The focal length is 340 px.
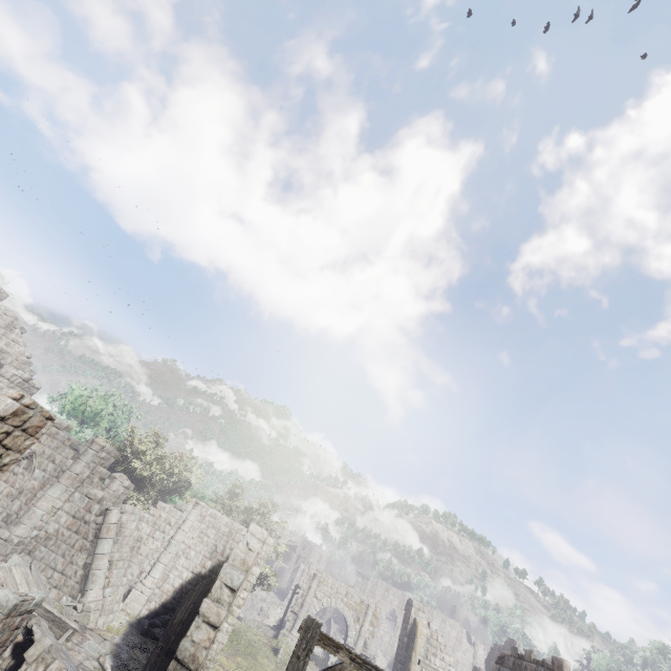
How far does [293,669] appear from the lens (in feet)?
17.4

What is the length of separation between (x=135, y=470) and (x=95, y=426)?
393 inches

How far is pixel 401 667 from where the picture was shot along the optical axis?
22.4 m

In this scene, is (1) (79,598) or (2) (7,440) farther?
(1) (79,598)

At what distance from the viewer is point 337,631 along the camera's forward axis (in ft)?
178

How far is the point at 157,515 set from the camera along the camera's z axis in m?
21.2

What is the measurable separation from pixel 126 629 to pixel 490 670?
30938 millimetres

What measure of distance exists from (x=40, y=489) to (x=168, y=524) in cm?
733

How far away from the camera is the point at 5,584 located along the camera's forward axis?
1214cm

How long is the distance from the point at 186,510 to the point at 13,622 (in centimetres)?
1424

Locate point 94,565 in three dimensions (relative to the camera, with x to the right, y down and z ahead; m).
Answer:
(-10.90, 10.42, 15.20)

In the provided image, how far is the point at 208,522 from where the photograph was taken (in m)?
21.5

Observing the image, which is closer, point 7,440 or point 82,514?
point 7,440

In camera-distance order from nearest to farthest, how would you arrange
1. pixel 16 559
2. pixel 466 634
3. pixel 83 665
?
pixel 83 665, pixel 16 559, pixel 466 634

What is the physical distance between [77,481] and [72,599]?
5003mm

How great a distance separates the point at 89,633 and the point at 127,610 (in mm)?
5430

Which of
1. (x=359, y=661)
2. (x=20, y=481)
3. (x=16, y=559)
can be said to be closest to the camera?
(x=359, y=661)

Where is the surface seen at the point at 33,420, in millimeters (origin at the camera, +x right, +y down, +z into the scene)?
(-5448, 1539, 6043)

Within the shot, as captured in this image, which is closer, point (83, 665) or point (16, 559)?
point (83, 665)

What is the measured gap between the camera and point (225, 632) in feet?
48.8

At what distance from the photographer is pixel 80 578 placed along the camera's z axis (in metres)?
15.3

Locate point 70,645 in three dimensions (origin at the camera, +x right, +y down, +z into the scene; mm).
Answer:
(-9512, 11132, 12055)

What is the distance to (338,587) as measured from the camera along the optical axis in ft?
106
